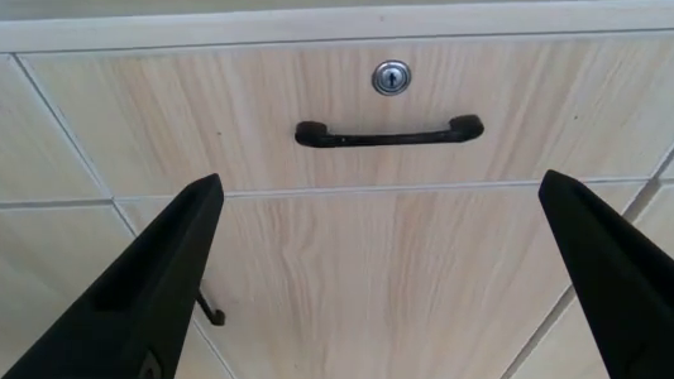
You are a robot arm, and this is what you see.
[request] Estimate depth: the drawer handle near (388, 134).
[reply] 0.299 m
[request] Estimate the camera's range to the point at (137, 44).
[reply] 0.243 m
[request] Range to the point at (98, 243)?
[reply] 0.404 m
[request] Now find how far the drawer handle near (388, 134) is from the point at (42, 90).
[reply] 0.222 m
